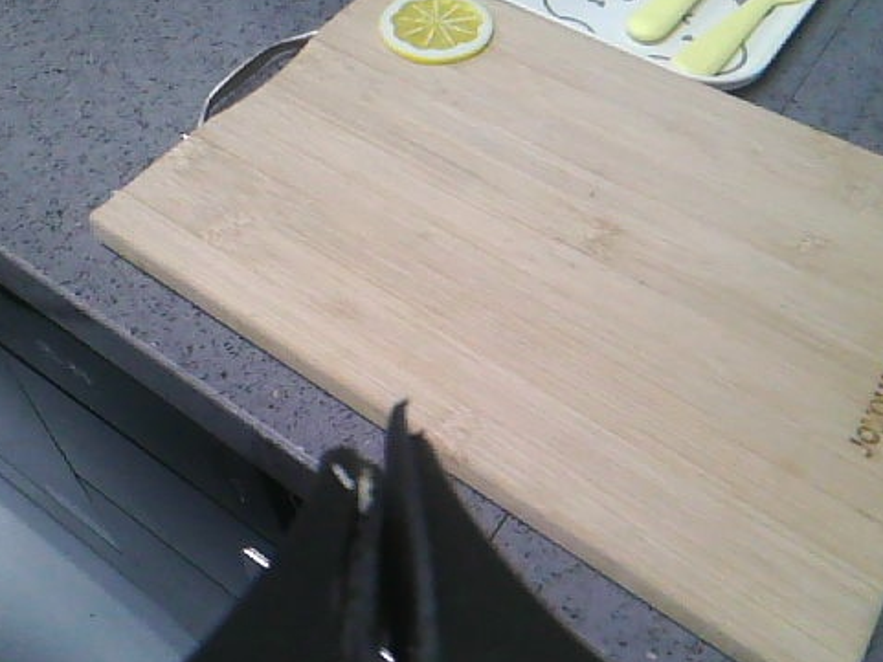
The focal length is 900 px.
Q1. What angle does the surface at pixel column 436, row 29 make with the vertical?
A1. approx. 89 degrees

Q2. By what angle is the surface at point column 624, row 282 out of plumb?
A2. approx. 90 degrees

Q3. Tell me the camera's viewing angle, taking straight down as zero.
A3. approx. 34 degrees

